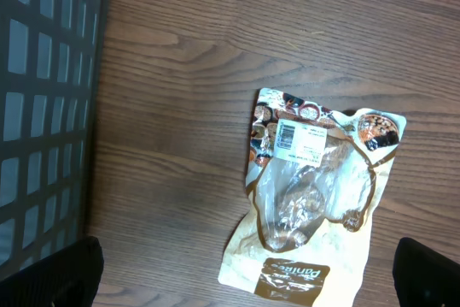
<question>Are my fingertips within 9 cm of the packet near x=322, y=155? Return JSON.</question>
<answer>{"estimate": false}</answer>
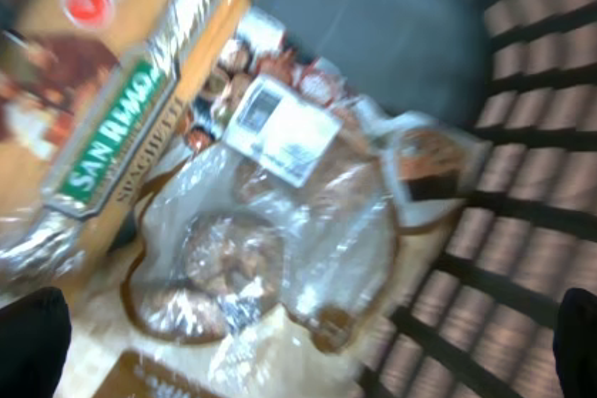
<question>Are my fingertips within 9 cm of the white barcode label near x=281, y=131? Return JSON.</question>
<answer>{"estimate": false}</answer>
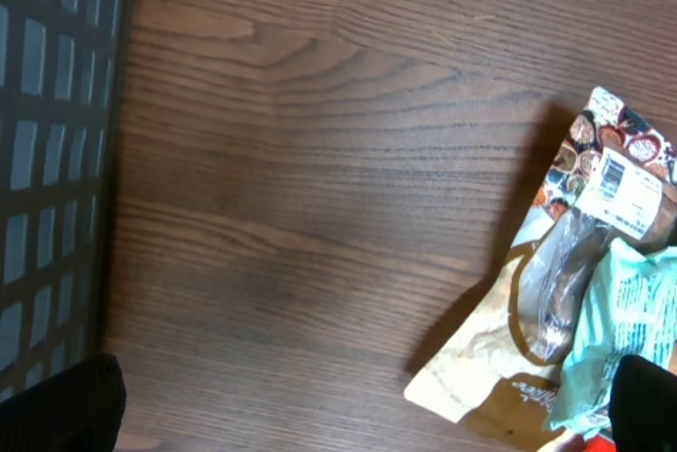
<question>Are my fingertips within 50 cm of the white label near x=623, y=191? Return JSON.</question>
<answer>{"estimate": true}</answer>
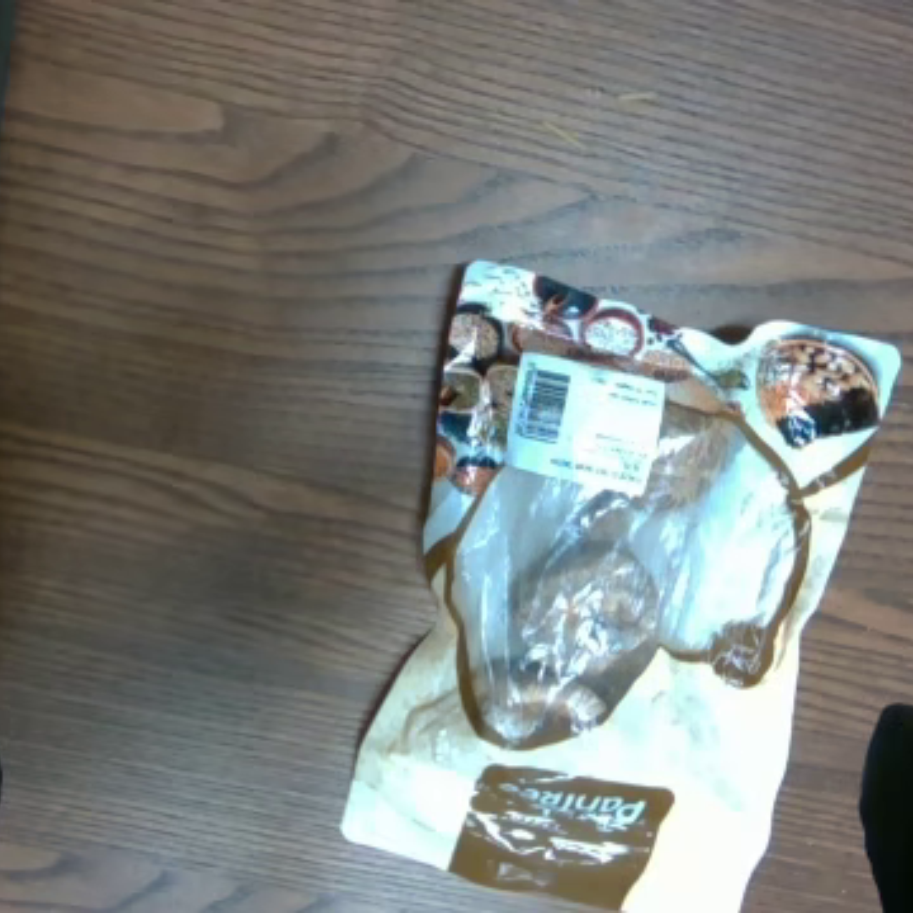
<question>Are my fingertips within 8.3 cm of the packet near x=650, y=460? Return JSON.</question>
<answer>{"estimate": false}</answer>
